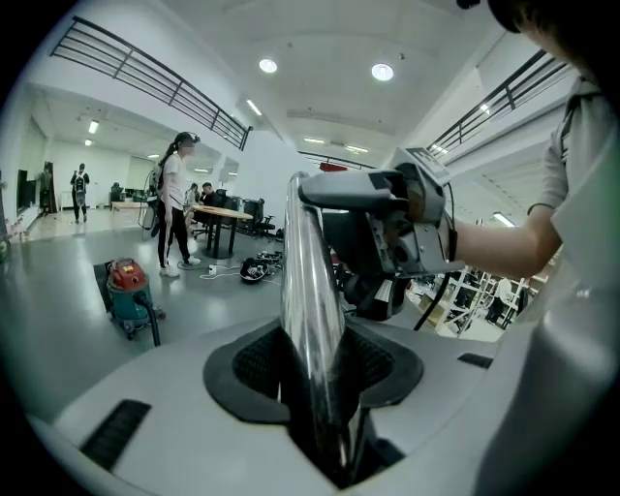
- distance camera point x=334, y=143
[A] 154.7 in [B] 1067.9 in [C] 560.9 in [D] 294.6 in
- D
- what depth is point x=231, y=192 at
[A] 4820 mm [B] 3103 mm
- A
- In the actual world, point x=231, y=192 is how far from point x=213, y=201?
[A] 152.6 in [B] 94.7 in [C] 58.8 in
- B
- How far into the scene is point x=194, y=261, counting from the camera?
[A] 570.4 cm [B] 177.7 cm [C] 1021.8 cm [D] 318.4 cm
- B
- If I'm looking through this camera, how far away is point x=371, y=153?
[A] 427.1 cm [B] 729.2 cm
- B
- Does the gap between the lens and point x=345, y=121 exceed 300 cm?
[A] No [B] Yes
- B
